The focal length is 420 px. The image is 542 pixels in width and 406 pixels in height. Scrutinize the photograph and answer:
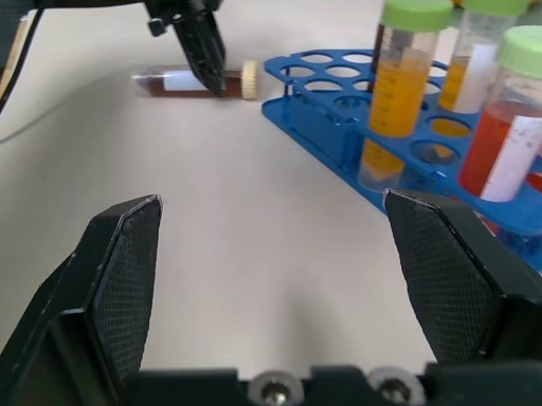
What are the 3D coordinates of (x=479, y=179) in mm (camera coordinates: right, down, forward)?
(99, -11, 206)

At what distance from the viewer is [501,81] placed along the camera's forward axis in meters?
0.184

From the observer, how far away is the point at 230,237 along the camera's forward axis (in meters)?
0.227

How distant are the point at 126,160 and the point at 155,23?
0.115m

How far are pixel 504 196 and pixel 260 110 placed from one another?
0.204 m

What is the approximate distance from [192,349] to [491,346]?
13.0 centimetres

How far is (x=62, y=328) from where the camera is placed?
0.058m

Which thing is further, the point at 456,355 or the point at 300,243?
the point at 300,243

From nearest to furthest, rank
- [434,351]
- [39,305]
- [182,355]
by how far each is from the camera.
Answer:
[39,305]
[434,351]
[182,355]

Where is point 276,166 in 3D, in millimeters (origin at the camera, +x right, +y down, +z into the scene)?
(4, -25, 288)

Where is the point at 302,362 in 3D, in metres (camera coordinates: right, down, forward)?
(0.012, 0.065, 0.171)

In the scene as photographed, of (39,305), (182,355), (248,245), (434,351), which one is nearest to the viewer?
(39,305)

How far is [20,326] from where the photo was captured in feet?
0.189

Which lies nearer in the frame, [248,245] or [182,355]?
[182,355]

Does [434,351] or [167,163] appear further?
[167,163]

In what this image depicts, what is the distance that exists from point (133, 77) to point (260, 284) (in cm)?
27.6

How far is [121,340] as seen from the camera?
69 mm

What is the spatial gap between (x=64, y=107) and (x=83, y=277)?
1.076ft

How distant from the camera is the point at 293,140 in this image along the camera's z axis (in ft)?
1.051

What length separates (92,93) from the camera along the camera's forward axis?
0.365 meters

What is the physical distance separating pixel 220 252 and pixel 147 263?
0.131 metres

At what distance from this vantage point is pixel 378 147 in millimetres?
259

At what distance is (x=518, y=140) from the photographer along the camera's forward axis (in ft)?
0.620
